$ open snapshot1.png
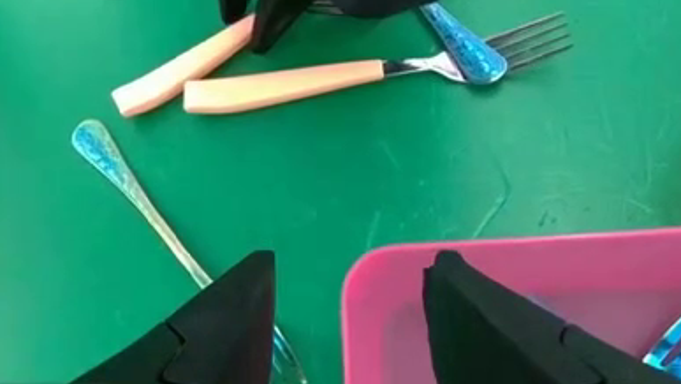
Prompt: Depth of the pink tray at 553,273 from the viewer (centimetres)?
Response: From the lens, the pink tray at 553,273 is about 23.0 cm away.

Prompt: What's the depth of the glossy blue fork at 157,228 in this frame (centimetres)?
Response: The glossy blue fork at 157,228 is at a depth of 29.7 cm.

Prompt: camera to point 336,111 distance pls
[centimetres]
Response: Point 336,111 lies at roughly 30.8 cm from the camera.

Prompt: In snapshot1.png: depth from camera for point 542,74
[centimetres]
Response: Relative to the camera, point 542,74 sits at a depth of 29.6 cm.

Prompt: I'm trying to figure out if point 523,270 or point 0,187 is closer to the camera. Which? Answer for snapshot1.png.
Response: The nearer to the camera, of point 523,270 and point 0,187, is point 523,270.

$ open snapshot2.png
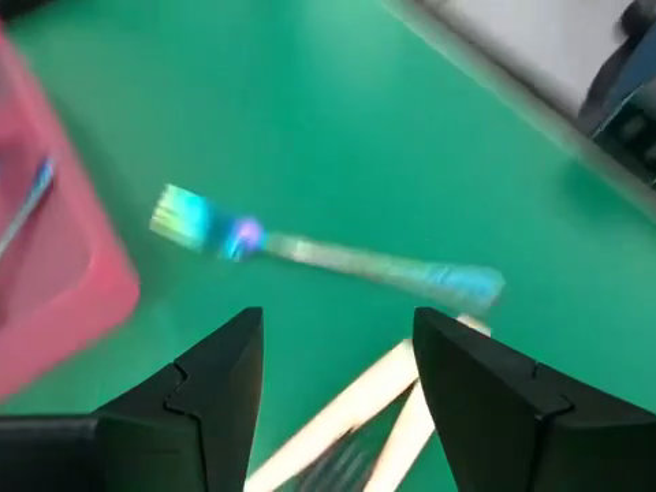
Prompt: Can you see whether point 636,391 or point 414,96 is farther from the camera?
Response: When point 636,391 and point 414,96 are compared by camera distance, the farther is point 414,96.

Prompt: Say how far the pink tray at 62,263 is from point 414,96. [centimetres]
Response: The straight-line distance between the pink tray at 62,263 and point 414,96 is 26.2 cm.

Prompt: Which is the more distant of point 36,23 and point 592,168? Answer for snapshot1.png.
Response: Seen from the camera, of point 36,23 and point 592,168 the further one is point 36,23.

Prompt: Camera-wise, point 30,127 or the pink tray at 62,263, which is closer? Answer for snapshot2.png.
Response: Of point 30,127 and the pink tray at 62,263, the camera is closer to the pink tray at 62,263.

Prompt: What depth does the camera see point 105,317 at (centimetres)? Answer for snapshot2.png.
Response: By my estimate, point 105,317 is 24.1 cm from the camera.

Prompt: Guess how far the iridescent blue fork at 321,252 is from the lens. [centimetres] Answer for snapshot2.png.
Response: Seen from the camera, the iridescent blue fork at 321,252 lies at a depth of 26.9 cm.

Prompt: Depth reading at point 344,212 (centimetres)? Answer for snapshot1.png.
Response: From the lens, point 344,212 is about 28.7 cm away.

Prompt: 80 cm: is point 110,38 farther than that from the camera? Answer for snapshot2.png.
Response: no

